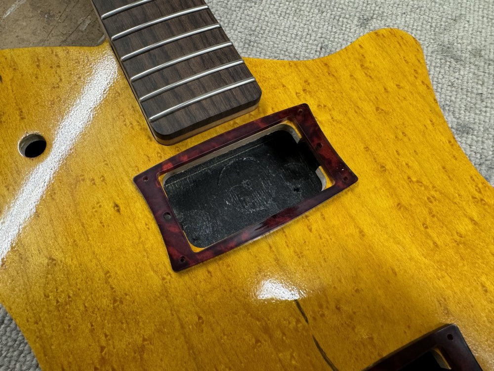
| the tortoiseshell pickup ring at (262, 227) maximum length | 8.8cm |
| the tortoiseshell pickup ring at (262, 227) span across | 5.0cm |
| the fret wire at (200, 98) real width | 0.2cm |
| longest extent of the fret wire at (200, 98) | 5.3cm |
| the tortoiseshell pickup ring at (262, 227) z distance from camera | 27.9cm |
